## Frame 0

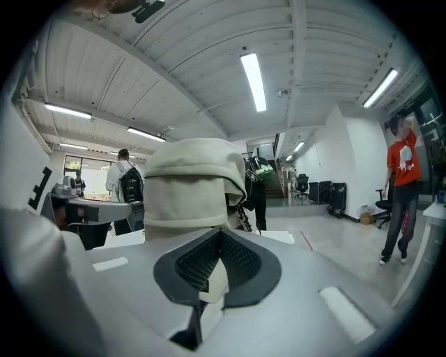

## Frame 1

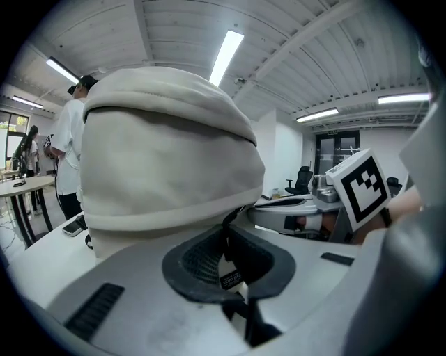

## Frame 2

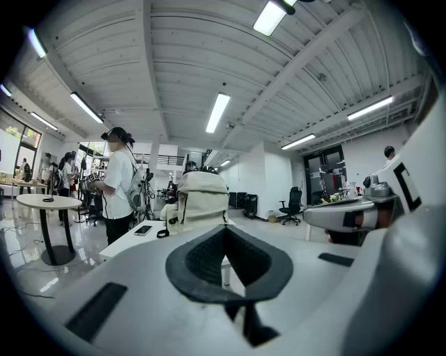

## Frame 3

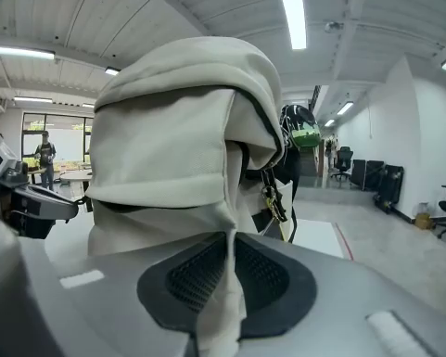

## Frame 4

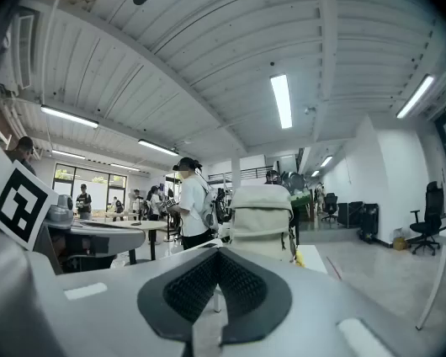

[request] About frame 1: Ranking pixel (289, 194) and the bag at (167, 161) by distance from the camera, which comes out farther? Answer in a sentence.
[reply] Between pixel (289, 194) and the bag at (167, 161), the object deeper in the scene is pixel (289, 194).
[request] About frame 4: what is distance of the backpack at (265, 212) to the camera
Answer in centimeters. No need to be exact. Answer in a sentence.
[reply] The backpack at (265, 212) appears at a camera distance of 52 cm.
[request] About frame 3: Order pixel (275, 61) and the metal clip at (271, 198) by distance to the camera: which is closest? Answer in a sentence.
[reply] Of the two, pixel (275, 61) and the metal clip at (271, 198), the one nearest the camera is the metal clip at (271, 198).
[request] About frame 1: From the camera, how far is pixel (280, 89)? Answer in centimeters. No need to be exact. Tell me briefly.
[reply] The distance from the camera to pixel (280, 89) is 191 cm.
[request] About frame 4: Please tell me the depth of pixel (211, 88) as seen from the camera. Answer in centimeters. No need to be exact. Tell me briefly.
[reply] The camera sees pixel (211, 88) at a depth of 180 cm.
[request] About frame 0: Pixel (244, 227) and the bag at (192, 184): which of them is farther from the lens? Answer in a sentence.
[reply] Between pixel (244, 227) and the bag at (192, 184), the more distant from the lens is pixel (244, 227).
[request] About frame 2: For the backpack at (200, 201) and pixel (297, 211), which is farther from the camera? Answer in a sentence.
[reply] Of the backpack at (200, 201) and pixel (297, 211), the one farther from the camera is pixel (297, 211).
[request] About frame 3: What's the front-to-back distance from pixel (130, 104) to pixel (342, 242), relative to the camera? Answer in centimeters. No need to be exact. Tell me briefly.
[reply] The extra depth of pixel (342, 242) over pixel (130, 104) is 118 cm.
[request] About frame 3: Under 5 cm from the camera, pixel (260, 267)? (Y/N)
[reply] N
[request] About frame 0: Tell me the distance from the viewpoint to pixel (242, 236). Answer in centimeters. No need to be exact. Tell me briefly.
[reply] From the lens, pixel (242, 236) is about 9 cm away.
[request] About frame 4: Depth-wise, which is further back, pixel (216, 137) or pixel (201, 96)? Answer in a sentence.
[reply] Of pixel (216, 137) and pixel (201, 96), the more distant from the viewpoint is pixel (216, 137).
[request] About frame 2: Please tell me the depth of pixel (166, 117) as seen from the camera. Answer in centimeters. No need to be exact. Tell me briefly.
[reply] The depth at pixel (166, 117) is 239 cm.
